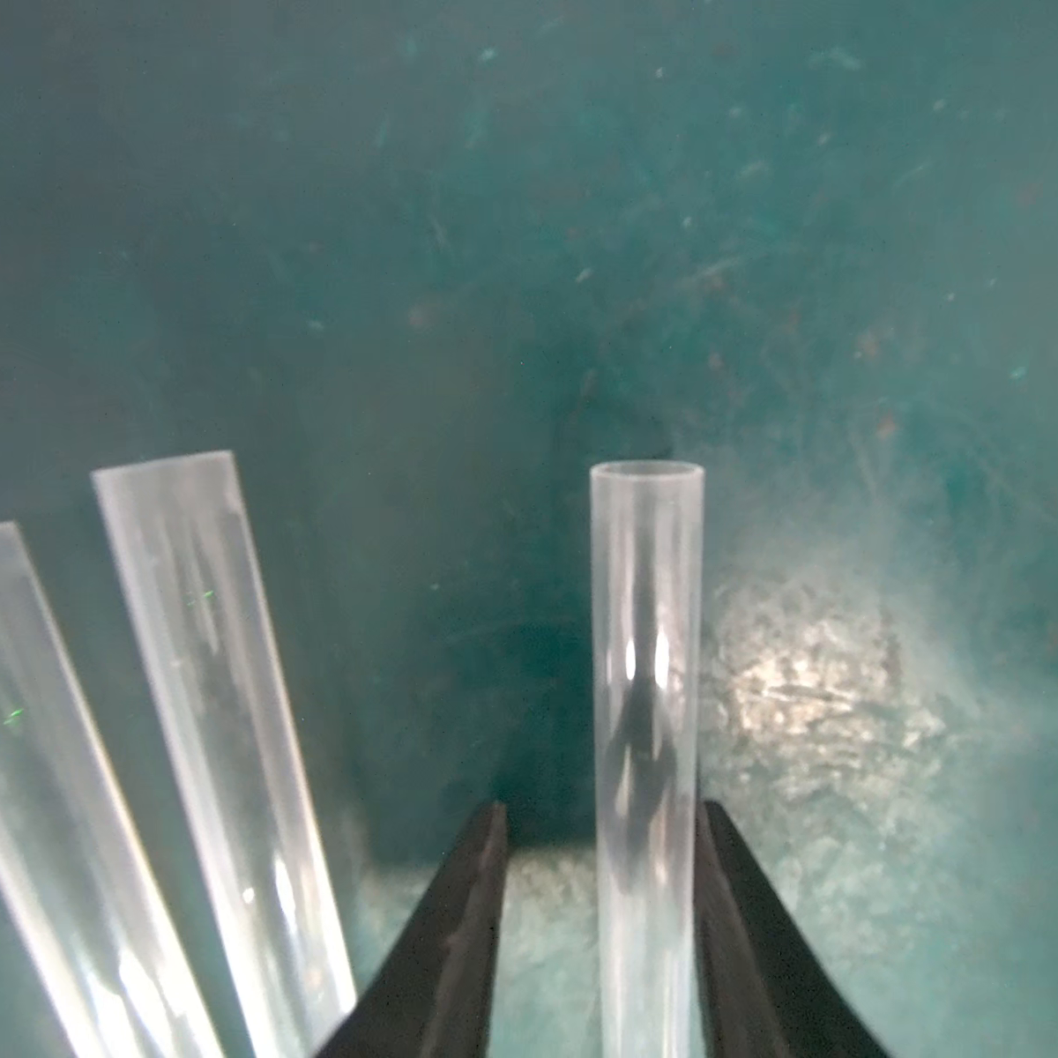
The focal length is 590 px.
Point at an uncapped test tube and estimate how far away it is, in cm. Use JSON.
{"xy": [647, 642], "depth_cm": 8.7}
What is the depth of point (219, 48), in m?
0.073
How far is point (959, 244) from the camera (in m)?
0.080
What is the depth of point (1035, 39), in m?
0.076
